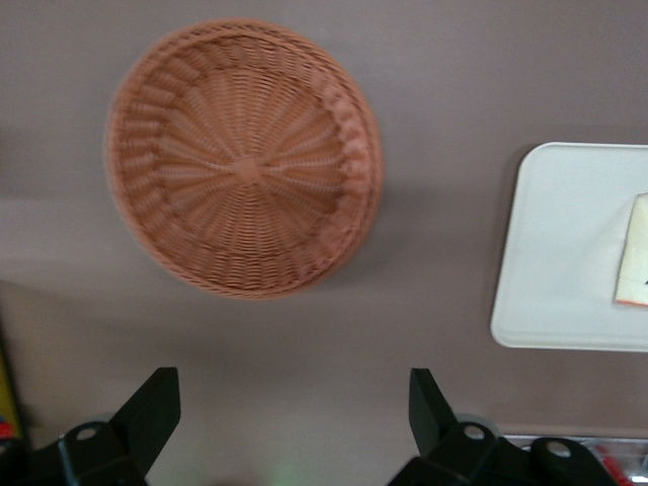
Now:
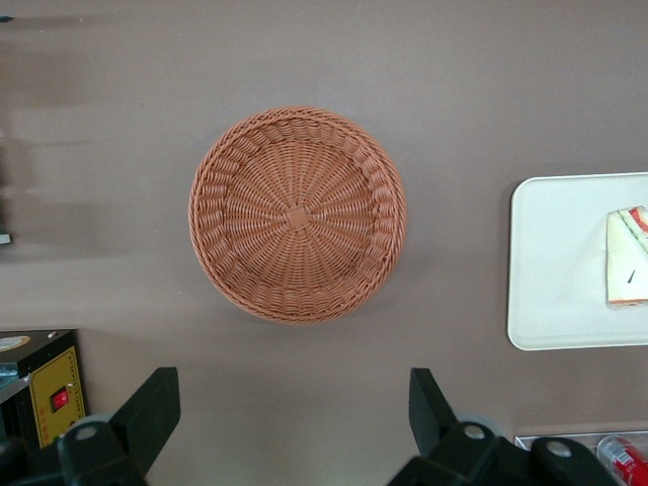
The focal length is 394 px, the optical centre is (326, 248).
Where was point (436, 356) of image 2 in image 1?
[405, 344]
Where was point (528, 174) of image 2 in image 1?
[545, 137]
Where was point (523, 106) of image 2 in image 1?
[554, 44]
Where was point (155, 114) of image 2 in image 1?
[65, 15]
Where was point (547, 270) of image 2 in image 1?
[549, 258]
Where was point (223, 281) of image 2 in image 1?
[152, 243]
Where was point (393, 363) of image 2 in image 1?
[355, 347]
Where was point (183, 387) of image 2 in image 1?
[116, 352]
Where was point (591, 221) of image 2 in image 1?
[614, 203]
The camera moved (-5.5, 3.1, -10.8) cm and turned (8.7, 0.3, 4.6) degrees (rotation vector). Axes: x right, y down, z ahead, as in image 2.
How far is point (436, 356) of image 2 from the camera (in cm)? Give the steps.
Same point in image 1: (405, 344)
Lens distortion: small
Without the rotation = (405, 344) rotated by (-8.7, -0.3, -4.6) degrees = (417, 403)
Disparity in y = 403 - 356 = 47 px
Pixels from centre = 403 - 248 = 155 px
Depth = (focal length × move down - pixels from centre × move ahead) / disparity = (394 × 3.1 - 155 × (-10.8)) / 47 = (1221.4 - (-1674)) / 47 = 2895.4 / 47 = 61.6 cm
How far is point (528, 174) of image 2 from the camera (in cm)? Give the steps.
Same point in image 1: (545, 137)
Lens distortion: small
Without the rotation = (545, 137) rotated by (-8.7, -0.3, -4.6) degrees = (528, 183)
Disparity in y = 183 - 174 = 9 px, too small to triangulate
Depth ≈ 57.1 cm
